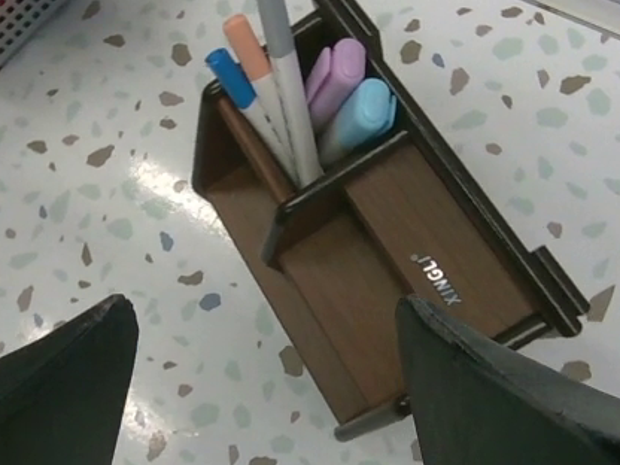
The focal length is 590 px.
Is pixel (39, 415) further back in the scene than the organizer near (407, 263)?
no
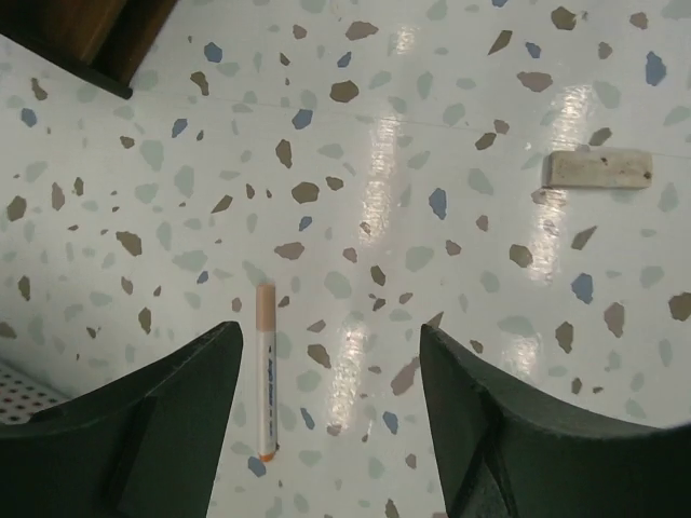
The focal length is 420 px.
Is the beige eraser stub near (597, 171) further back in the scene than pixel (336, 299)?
no
